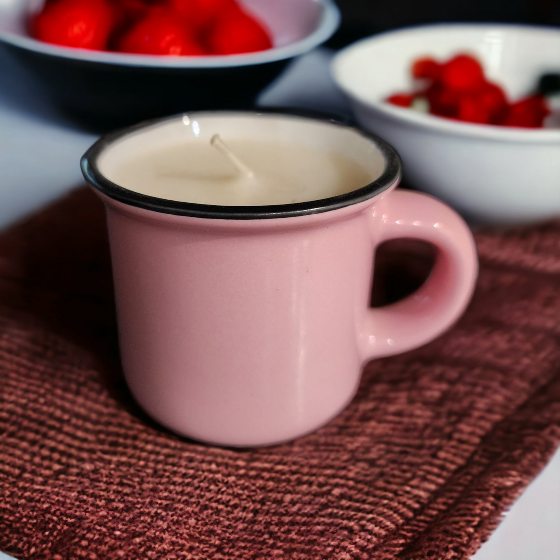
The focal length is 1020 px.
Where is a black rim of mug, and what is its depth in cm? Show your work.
Pixel: (240, 212)
Opposite edges: (85, 176), (401, 174)
Size in the image = √((401 − 85)² + (176 − 174)²) = 316 px
Real size ≈ 7.5 cm
Distance = focal length × real size ÷ size in the image = 1020 × 7.5 ÷ 316 = 24.2 cm
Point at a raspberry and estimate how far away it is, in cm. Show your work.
Pixel: (527, 112)
Opposite edges: (502, 123), (547, 105)
Size in the image = √((547 − 502)² + (123 − 105)²) = 48 px
Real size ≈ 1.9 cm
Distance = focal length × real size ÷ size in the image = 1020 × 1.9 ÷ 48 = 40.4 cm
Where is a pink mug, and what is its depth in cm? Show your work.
Pixel: (266, 285)
Opposite edges: (118, 307), (476, 260)
Size in the image = √((476 − 118)² + (307 − 260)²) = 361 px
Real size ≈ 9.3 cm
Distance = focal length × real size ÷ size in the image = 1020 × 9.3 ÷ 361 = 26.3 cm
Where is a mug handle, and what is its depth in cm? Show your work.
Pixel: (440, 281)
Opposite edges: (406, 350), (435, 199)
Size in the image = √((435 − 406)² + (350 − 199)²) = 154 px
Real size ≈ 4.3 cm
Distance = focal length × real size ÷ size in the image = 1020 × 4.3 ÷ 154 = 28.5 cm
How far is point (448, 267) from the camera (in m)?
0.282
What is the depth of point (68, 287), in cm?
33.5
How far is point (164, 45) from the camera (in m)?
0.402
